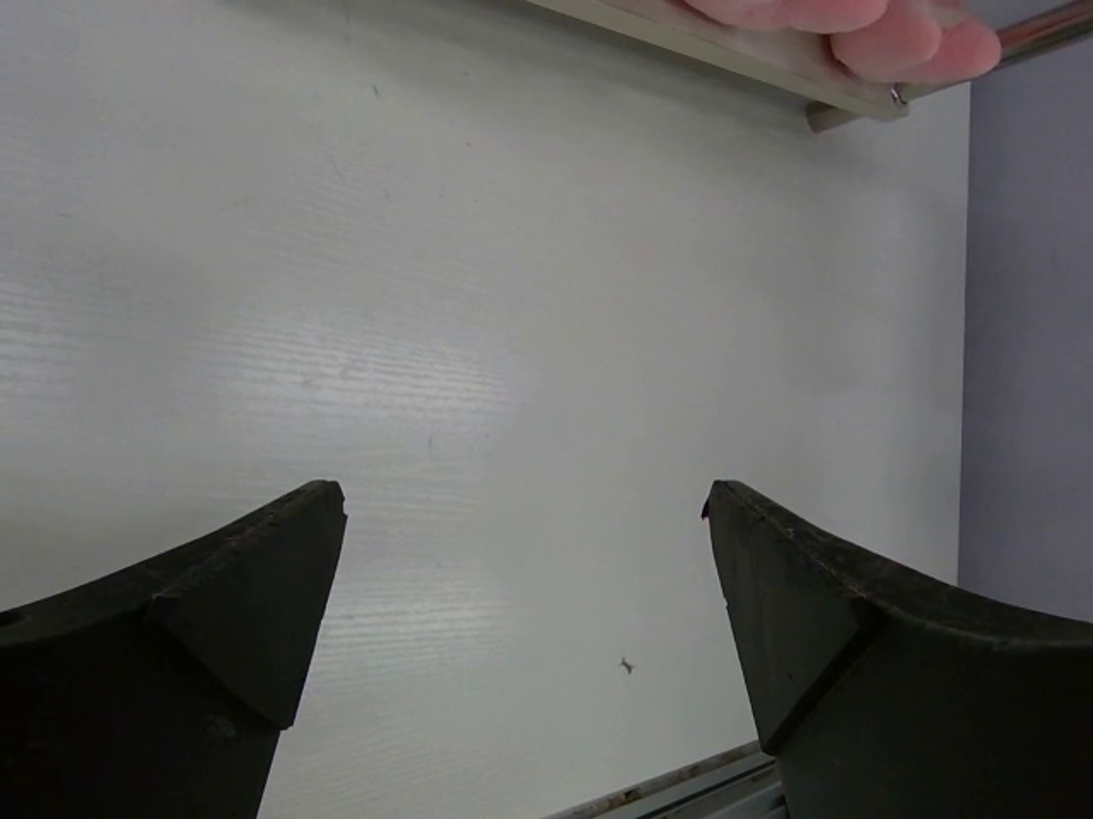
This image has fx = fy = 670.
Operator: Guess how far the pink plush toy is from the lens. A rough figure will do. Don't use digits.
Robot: thirty-six centimetres
